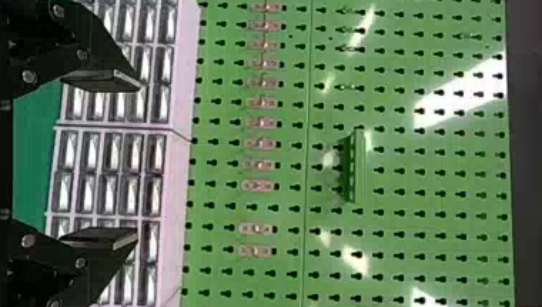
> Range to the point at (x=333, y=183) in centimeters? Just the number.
73.4
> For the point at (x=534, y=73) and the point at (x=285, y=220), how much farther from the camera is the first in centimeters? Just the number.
12.6
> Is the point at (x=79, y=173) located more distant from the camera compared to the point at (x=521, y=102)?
No.
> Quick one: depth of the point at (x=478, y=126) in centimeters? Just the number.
75.5
